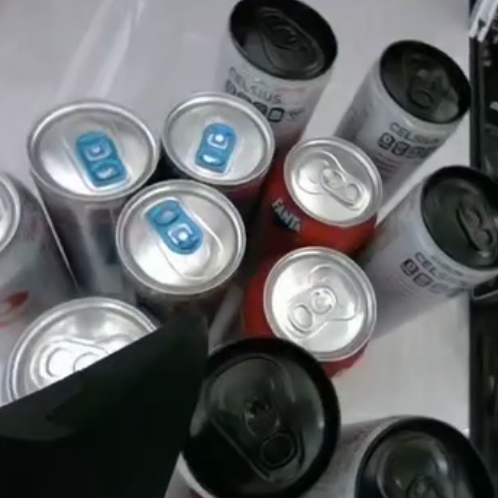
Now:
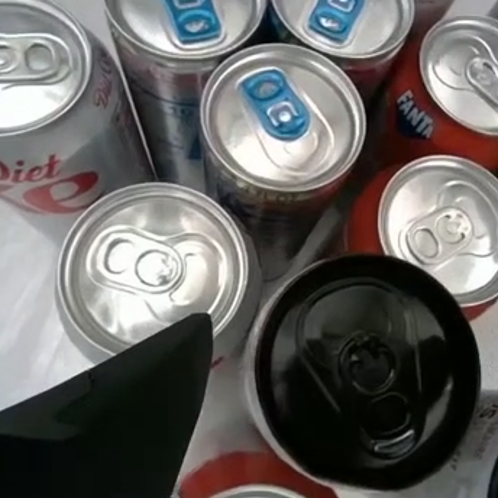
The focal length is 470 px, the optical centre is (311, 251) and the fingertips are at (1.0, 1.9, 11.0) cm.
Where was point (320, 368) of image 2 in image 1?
[225, 425]
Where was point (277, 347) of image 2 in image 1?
[195, 414]
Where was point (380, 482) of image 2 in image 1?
out of view
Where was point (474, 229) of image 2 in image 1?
[338, 300]
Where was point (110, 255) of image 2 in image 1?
[50, 362]
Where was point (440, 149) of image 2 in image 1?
[308, 241]
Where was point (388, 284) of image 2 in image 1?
[270, 356]
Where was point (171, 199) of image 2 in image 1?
[97, 309]
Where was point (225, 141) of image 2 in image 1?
[137, 260]
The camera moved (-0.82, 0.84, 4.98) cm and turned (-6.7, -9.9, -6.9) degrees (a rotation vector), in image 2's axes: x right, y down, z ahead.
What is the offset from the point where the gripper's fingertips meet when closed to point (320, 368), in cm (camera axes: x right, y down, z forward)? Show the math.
Match in image 1: (225, 425)
Lens distortion: small
With the camera's turn undone = (225, 425) rotated by (6.7, 9.9, 6.9) degrees = (293, 356)
Parallax in x = 293 - 320 = -27 px
Pixels from centre = 293 - 311 = -18 px
Depth = (focal length * move right - pixels from centre * move ahead) / parallax = (470 * (-0.82) - (-18) * 4.98) / (-27) = (-385.4 - (-89.64)) / (-27) = -295.76 / (-27) = 11.0 cm
Right of the camera = (x - centre x) * depth / focal length = (320 - 311) * 11.0 / 470 = 0.2 cm
Down from the camera = (y - centre y) * depth / focal length = (368 - 251) * 11.0 / 470 = 2.7 cm
Offset = (right, down, depth) - fingertips = (0.2, 2.7, 11.0) - (1.0, 1.9, 11.0) = (-0.8, 0.8, 0.0) cm
Is that point where the fingertips would close? yes
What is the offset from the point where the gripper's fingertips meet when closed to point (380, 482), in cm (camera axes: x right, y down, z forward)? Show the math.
Match in image 1: out of view, so can't triangulate
Depth by eye ≈ 10.4 cm
Right of the camera = (x - centre x) * depth / focal length = (380 - 311) * 10.4 / 470 = 1.5 cm
Down from the camera = (y - centre y) * depth / focal length = (482 - 251) * 10.4 / 470 = 5.1 cm
Offset = (right, down, depth) - fingertips = (1.5, 5.1, 10.4) - (1.0, 1.9, 11.0) = (0.5, 3.2, -0.6) cm
Is that point where the fingertips would close? no
